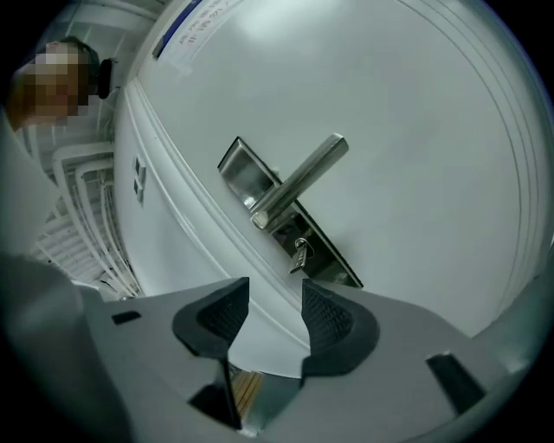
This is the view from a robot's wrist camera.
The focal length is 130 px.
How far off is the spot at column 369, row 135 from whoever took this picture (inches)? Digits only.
5.2
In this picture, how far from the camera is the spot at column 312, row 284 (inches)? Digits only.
3.8
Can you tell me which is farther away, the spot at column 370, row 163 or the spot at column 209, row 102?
spot at column 209, row 102
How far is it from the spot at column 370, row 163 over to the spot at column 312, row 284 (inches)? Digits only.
6.3
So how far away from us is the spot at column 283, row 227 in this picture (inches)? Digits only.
8.0
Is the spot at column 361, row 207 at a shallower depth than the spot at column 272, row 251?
yes
